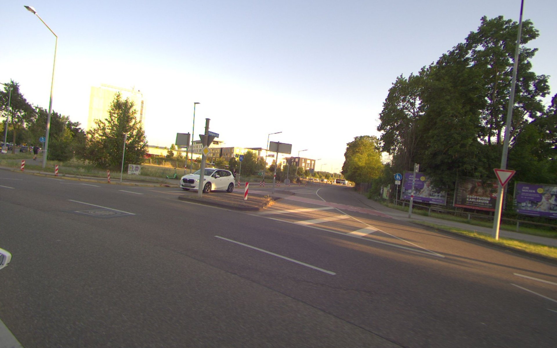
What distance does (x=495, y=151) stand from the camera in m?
23.6

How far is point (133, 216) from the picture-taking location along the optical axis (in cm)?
771

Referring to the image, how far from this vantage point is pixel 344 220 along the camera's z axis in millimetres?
13242

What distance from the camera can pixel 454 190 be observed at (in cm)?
2796

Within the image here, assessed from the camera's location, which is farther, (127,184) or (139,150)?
(139,150)

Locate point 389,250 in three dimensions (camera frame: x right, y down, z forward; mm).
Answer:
(2953, 1780, 7695)

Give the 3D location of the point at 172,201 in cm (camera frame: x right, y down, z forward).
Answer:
(-453, 81, 1213)

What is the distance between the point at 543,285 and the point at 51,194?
14.1 metres

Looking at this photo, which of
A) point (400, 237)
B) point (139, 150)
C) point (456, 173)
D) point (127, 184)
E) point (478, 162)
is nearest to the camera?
point (400, 237)

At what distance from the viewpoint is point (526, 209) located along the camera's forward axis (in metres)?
23.6

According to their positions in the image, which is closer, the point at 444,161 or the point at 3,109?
the point at 444,161

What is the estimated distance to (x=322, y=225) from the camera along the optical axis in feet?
35.1

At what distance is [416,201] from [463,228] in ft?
39.6

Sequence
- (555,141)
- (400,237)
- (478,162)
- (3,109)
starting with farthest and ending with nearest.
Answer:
(3,109)
(555,141)
(478,162)
(400,237)

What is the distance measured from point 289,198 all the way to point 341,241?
13650 millimetres

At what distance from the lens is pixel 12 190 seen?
9.76 m

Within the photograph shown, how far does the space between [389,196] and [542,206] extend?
11677 millimetres

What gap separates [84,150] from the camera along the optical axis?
29295mm

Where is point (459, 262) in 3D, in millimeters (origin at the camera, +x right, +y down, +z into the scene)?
(4605, 1990, 7350)

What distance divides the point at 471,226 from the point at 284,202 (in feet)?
38.4

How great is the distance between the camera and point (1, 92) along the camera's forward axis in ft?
139

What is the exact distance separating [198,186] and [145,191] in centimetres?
319

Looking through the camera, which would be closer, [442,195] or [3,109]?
[442,195]
